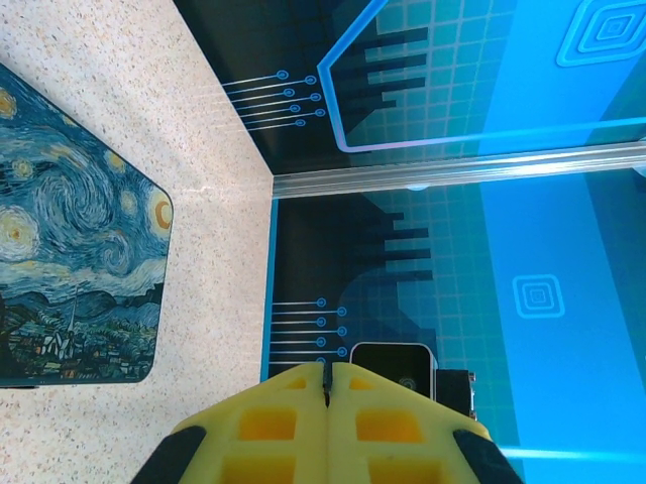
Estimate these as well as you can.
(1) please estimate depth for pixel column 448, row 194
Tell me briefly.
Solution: Seen from the camera, pixel column 448, row 194 lies at a depth of 78.4 centimetres.
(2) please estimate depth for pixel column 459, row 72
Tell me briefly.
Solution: Seen from the camera, pixel column 459, row 72 lies at a depth of 58.2 centimetres.
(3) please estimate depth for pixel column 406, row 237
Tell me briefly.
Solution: Seen from the camera, pixel column 406, row 237 lies at a depth of 77.0 centimetres.
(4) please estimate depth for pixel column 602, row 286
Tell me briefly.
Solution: Seen from the camera, pixel column 602, row 286 lies at a depth of 66.2 centimetres.
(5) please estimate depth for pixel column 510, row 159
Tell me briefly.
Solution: Seen from the camera, pixel column 510, row 159 lies at a depth of 75.6 centimetres.
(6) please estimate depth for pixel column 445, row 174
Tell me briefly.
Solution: Seen from the camera, pixel column 445, row 174 lies at a depth of 78.1 centimetres.
